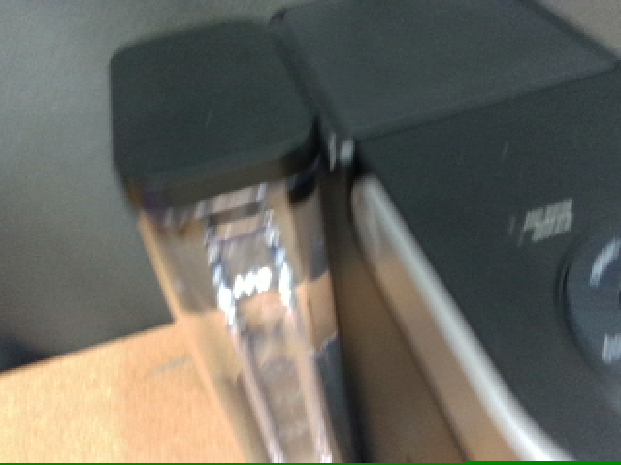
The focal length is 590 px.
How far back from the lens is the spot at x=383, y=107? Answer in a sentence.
Along the camera's viewing axis, the spot at x=383, y=107 is 22.7 cm out.
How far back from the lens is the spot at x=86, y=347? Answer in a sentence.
Along the camera's viewing axis, the spot at x=86, y=347 is 56.7 cm out.
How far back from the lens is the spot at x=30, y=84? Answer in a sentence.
Along the camera's viewing axis, the spot at x=30, y=84 is 40.2 cm out.
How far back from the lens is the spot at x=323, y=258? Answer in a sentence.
Along the camera's viewing axis, the spot at x=323, y=258 is 26.7 cm out.
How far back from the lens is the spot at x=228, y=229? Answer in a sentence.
Along the camera's viewing axis, the spot at x=228, y=229 is 22.8 cm out.
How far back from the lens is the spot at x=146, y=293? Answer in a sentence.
Along the camera's viewing axis, the spot at x=146, y=293 is 54.1 cm out.
